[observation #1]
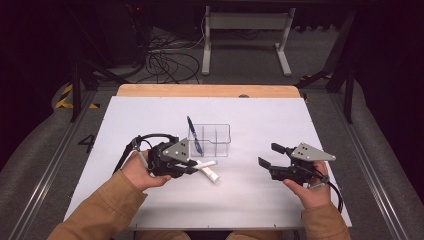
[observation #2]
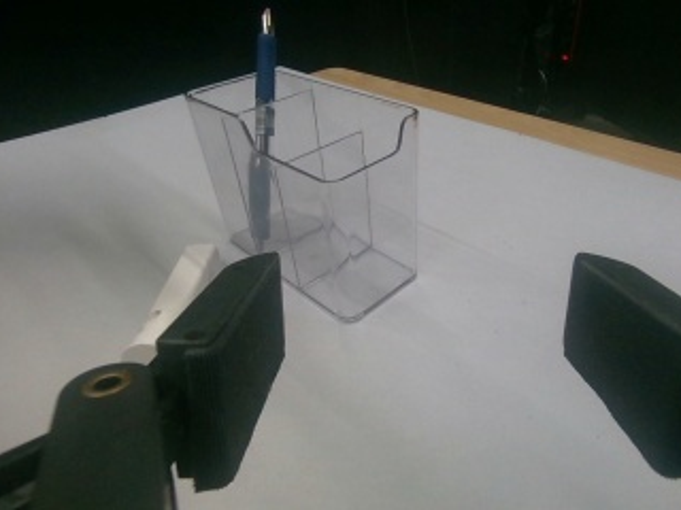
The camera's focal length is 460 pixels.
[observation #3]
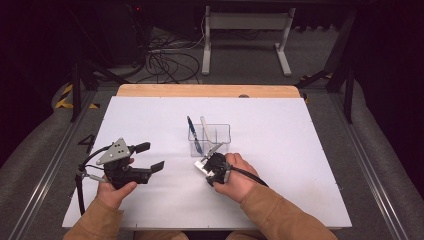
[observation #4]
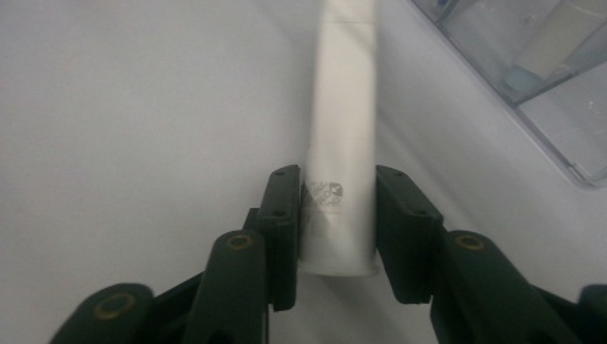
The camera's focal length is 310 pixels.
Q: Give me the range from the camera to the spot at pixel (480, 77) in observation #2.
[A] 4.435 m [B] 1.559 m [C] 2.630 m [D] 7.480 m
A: [B] 1.559 m
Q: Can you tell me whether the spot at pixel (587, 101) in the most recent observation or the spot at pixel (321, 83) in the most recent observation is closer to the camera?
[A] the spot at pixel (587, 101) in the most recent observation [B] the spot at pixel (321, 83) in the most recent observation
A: [B] the spot at pixel (321, 83) in the most recent observation
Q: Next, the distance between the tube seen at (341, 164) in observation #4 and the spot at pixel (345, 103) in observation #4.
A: 0.016 m
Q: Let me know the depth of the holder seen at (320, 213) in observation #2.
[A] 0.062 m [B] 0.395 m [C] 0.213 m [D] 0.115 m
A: [C] 0.213 m
